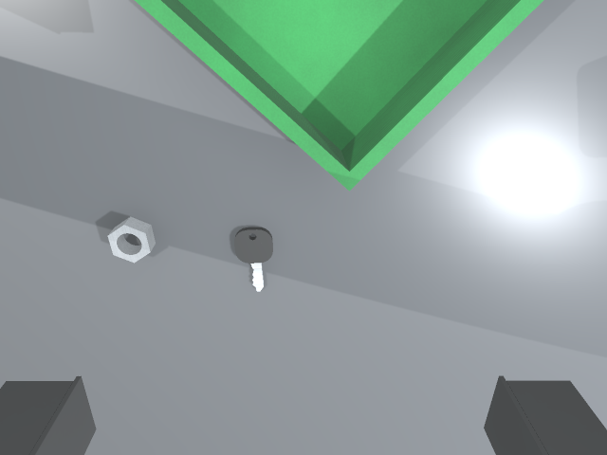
Operator: quick q: the spot at pixel <565, 309> farther from cam than the spot at pixel <515, 154>? True or false?
Robot: True.
Operator: If I'm looking through this camera, how far away is the key located at <254, 250> in m?
Robot: Approximately 0.233 meters.
Operator: Estimate the camera's range to the nut located at <129, 248>. (in m)
Robot: Approximately 0.229 meters.
Operator: what is distance of the spot at pixel <262, 180> to the camera
(in m)
Robot: Approximately 0.220 meters.
Operator: If I'm looking through this camera, how far away is the spot at pixel <387, 224> in m?
Robot: Approximately 0.233 meters.
